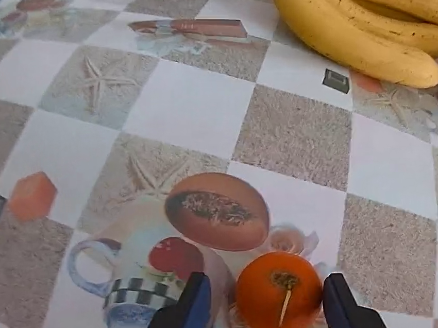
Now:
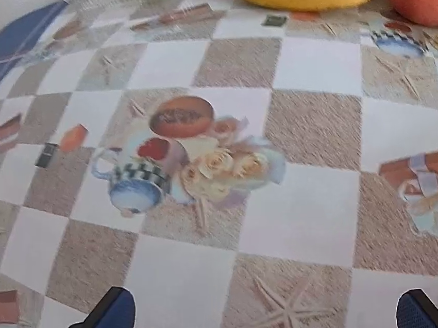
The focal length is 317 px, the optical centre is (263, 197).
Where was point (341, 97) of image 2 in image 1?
[420, 220]
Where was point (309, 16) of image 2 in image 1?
[372, 85]
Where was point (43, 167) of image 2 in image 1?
out of view
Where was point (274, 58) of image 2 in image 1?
[345, 144]
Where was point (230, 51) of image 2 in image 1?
[285, 113]
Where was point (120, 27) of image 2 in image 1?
[113, 17]
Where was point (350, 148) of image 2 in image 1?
[427, 289]
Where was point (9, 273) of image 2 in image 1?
out of view
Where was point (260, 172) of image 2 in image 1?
hidden
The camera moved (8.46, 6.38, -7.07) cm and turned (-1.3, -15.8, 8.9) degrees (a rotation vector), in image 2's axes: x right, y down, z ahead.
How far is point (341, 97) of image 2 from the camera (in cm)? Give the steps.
Match in image 1: (420, 220)
Lens distortion: too large to triangulate
Depth: about 21.6 cm
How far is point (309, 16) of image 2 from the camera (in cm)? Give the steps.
Match in image 1: (372, 85)
Lens distortion: too large to triangulate
Depth: about 26.6 cm
